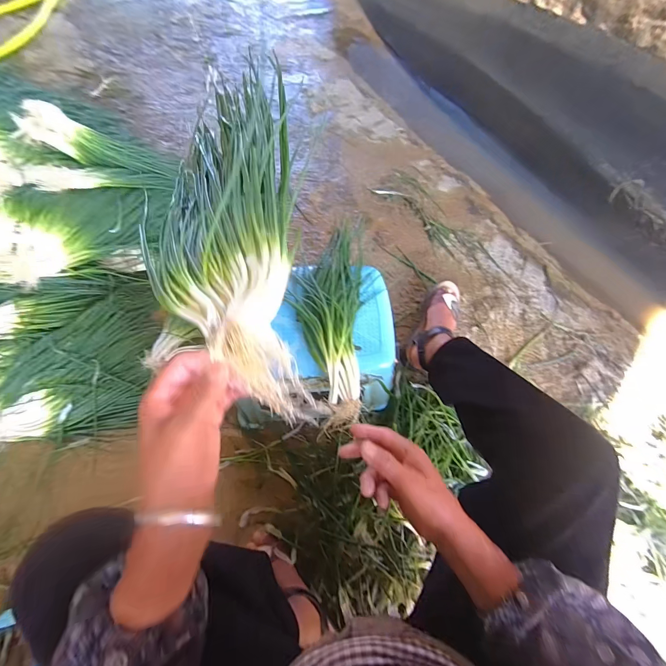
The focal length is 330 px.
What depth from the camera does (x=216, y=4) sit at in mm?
1710

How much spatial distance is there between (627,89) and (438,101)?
0.74m

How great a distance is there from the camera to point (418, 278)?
3.032 ft

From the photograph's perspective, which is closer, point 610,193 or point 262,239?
point 262,239

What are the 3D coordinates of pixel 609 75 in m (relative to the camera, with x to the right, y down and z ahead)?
(0.977, -0.910, 1.176)

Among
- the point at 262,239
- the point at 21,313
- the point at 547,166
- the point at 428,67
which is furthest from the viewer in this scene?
the point at 428,67

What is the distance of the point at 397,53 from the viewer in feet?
5.43

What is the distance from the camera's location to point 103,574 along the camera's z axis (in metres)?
0.25

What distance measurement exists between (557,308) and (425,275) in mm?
371

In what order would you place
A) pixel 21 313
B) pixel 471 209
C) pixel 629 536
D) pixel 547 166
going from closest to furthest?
pixel 629 536 → pixel 21 313 → pixel 471 209 → pixel 547 166

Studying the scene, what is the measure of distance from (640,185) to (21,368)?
1.75m

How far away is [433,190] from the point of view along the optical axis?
3.664ft

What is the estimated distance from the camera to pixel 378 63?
1.72 m

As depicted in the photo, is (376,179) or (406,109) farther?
(406,109)

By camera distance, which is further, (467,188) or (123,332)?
(467,188)

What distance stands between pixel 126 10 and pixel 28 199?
1.63 meters

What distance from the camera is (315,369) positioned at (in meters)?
0.54

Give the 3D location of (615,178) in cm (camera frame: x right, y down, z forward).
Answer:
(92.1, -50.5, 108.4)

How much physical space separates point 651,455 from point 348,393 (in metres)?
0.73

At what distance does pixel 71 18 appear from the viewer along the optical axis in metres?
1.60

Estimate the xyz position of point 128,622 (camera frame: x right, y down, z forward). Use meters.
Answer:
(-0.140, 0.198, 0.228)

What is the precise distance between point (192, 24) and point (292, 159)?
1129mm

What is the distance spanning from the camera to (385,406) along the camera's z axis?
712 mm
